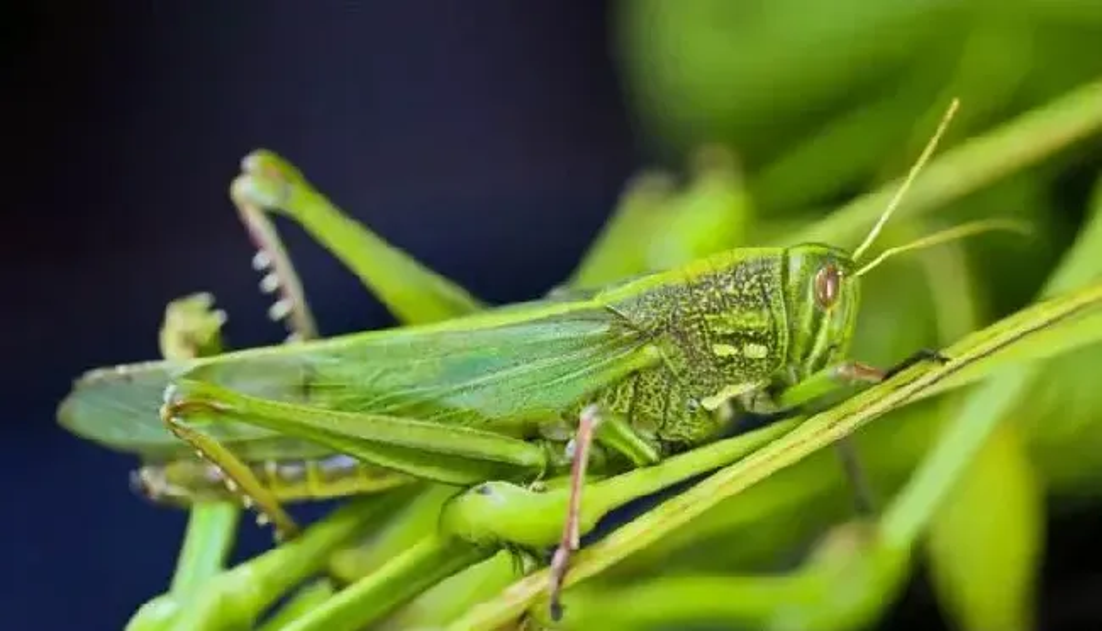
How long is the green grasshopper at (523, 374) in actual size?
Roughly 6.4 cm at its longest.

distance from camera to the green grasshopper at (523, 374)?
The depth is 15.9 cm.

